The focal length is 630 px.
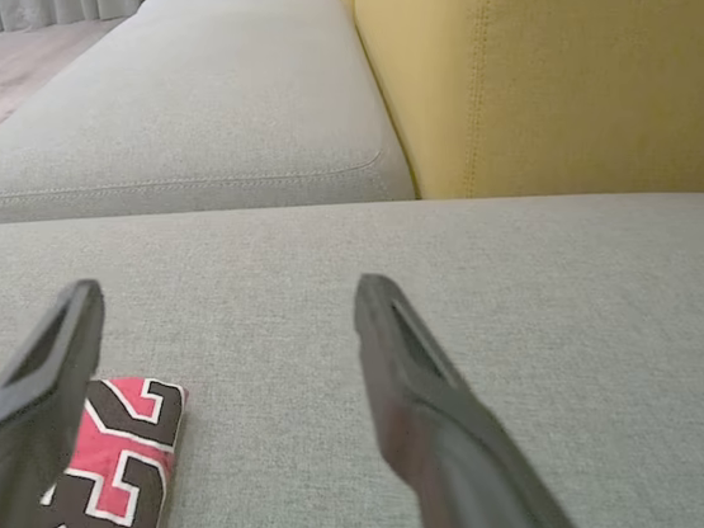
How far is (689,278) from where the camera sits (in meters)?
0.393

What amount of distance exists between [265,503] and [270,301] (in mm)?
133

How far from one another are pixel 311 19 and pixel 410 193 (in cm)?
63.3

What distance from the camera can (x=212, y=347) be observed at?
324 millimetres

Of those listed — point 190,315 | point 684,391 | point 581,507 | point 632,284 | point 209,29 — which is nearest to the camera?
point 581,507

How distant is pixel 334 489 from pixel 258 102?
0.581 metres

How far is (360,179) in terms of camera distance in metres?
0.661

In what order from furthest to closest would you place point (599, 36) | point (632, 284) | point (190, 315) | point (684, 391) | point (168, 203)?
point (168, 203)
point (599, 36)
point (632, 284)
point (190, 315)
point (684, 391)

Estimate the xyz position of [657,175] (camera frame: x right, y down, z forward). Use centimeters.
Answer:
(26.0, -7.7, 60.1)

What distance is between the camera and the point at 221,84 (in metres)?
0.808

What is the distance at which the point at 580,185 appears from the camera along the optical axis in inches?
23.66

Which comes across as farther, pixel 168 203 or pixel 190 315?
pixel 168 203

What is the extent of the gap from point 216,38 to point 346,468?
93.5 centimetres

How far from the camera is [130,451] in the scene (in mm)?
237

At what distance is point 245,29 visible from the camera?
1.088 m

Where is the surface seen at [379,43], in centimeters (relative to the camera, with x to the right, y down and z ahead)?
(4.0, -33.2, 95.9)

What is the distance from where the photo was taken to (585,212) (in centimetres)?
47.4

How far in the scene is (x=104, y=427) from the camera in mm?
244

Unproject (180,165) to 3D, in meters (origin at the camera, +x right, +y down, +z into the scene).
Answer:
(-0.181, -0.105, 0.642)

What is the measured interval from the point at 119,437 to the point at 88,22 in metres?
3.850

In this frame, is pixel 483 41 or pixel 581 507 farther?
pixel 483 41

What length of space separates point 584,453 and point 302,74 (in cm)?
68.5

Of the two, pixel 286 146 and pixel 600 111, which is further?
pixel 286 146
